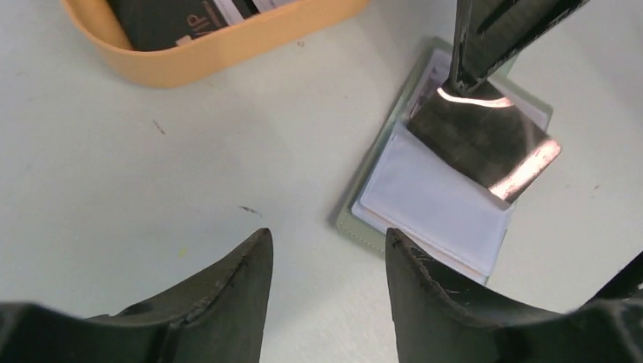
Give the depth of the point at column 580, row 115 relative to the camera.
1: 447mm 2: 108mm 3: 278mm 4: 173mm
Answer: 3
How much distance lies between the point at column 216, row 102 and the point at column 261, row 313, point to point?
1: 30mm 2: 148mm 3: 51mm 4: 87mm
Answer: 2
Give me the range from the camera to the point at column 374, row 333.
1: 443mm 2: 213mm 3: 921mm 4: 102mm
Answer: 2
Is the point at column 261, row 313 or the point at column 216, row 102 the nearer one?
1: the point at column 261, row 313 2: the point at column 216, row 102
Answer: 1
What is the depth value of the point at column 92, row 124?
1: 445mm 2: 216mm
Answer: 2
